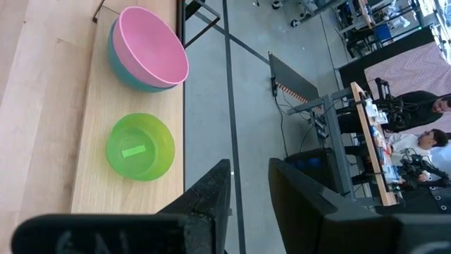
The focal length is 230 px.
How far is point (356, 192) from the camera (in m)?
2.228
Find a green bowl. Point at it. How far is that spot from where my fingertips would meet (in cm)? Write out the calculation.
Where the fingertips would meet: pixel (248, 166), depth ≈ 10.9 cm
Green bowl: pixel (139, 145), depth ≈ 42.7 cm
Forward = object depth - fingertip depth = 42.7 - 10.9 = 31.8 cm
Right of the fingertips ≈ -17.4 cm
Down from the fingertips ≈ 1.5 cm
Distance = sqrt(forward^2 + right^2 + down^2) = sqrt(31.8^2 + (-17.4)^2 + 1.5^2) = 36.3 cm
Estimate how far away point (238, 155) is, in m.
1.994
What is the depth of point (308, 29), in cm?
414.7
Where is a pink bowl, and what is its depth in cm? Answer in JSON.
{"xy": [149, 49], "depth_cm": 45.8}
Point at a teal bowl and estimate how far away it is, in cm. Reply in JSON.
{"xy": [124, 75], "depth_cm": 39.0}
